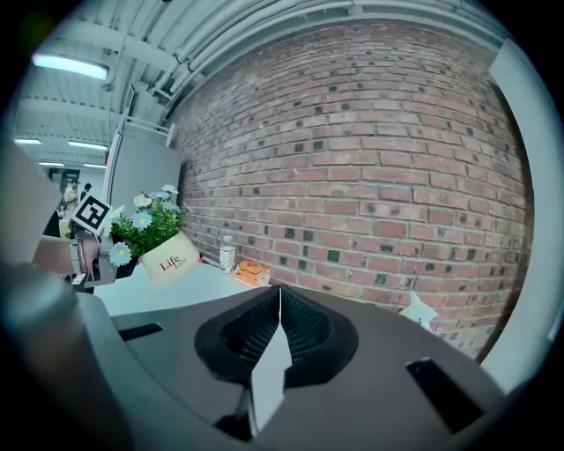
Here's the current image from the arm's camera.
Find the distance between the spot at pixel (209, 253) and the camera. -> around 30.9 inches
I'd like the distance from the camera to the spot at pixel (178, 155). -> around 32.6 inches
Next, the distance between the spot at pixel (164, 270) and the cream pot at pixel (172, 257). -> around 1.2 inches
